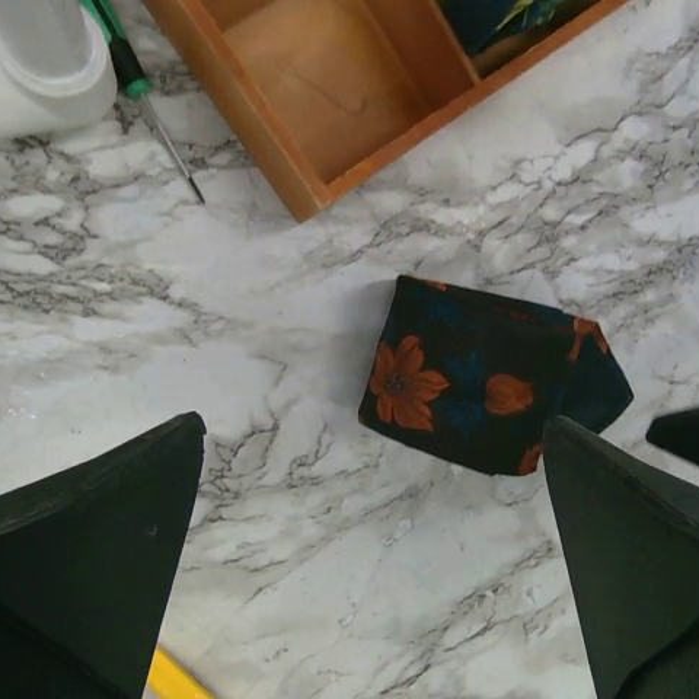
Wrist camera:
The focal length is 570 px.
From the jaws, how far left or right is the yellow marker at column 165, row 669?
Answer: 9.9 cm left.
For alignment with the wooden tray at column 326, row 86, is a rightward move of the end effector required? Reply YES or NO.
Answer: NO.
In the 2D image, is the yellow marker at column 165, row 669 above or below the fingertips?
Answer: Below.
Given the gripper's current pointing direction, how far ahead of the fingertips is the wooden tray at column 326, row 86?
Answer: 18.4 cm.
